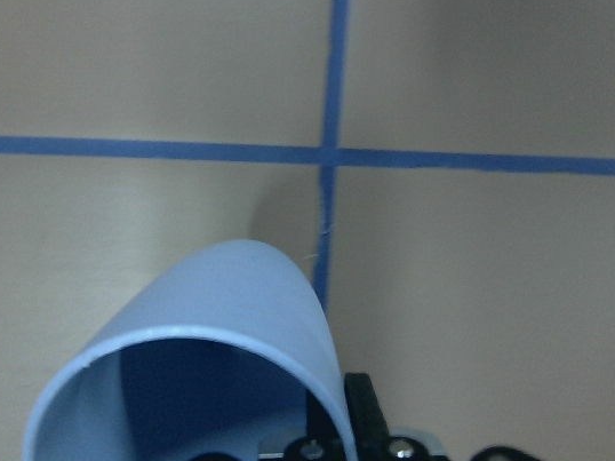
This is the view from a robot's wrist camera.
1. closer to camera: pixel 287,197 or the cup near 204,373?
The cup near 204,373.
